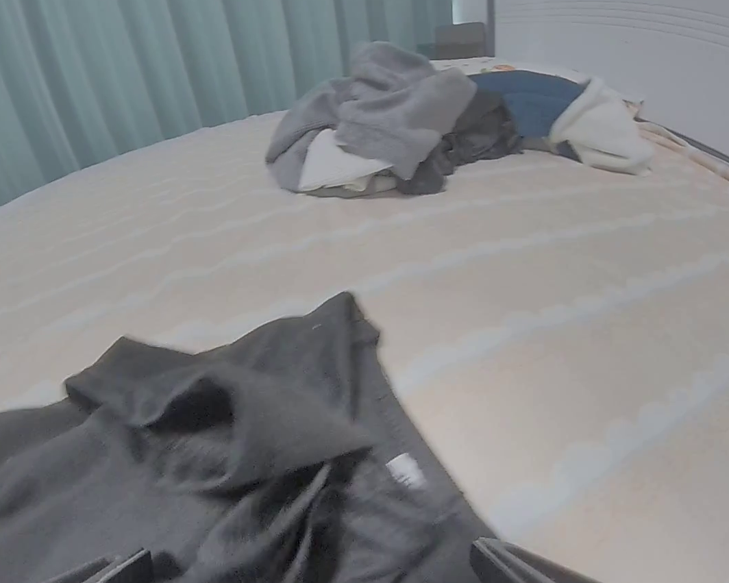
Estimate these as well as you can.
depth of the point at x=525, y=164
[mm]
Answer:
446 millimetres
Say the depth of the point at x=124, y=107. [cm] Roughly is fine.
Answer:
121 centimetres
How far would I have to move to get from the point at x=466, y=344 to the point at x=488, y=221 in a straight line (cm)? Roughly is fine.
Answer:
15 centimetres
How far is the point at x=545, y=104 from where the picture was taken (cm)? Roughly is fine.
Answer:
45 centimetres
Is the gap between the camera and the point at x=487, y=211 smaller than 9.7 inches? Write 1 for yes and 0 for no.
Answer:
0
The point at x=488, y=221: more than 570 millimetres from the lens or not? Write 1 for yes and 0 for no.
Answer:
0
